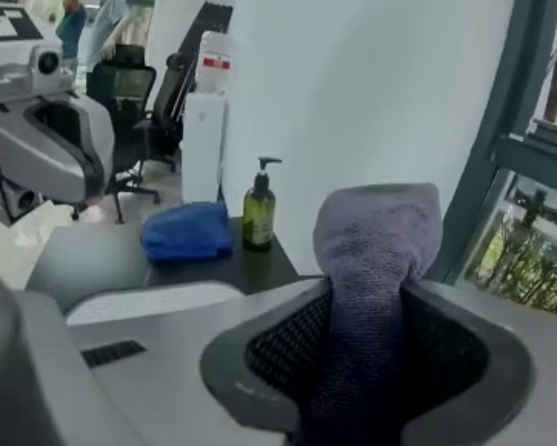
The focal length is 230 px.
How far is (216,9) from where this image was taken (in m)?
1.820

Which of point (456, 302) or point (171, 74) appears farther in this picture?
point (171, 74)

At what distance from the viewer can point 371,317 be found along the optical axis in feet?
0.329

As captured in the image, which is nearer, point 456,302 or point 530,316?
point 530,316

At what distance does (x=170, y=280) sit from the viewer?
1.359 ft

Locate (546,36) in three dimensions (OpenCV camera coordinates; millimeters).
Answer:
(480, -341, 142)

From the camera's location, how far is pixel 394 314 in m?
0.097

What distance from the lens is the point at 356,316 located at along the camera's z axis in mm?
103

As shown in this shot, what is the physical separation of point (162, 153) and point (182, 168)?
2.298ft

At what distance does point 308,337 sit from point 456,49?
0.479 meters

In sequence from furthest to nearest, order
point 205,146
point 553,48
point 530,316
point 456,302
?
point 205,146, point 553,48, point 456,302, point 530,316

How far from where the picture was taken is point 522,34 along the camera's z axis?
175 millimetres

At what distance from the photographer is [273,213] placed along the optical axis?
0.465 meters

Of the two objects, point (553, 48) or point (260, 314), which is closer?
point (260, 314)

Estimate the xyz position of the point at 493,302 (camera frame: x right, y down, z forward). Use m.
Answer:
(0.074, 0.035, 0.062)

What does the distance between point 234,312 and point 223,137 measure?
1.846 m

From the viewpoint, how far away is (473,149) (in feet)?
1.084

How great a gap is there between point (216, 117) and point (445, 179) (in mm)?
1627

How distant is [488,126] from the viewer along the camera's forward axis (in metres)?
0.295

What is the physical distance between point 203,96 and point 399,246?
177.2cm

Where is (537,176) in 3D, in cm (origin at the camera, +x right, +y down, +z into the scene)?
(48.6, -6.3, 25.7)

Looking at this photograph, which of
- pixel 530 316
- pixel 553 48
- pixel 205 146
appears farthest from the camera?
pixel 205 146

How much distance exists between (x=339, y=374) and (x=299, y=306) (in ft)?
0.176
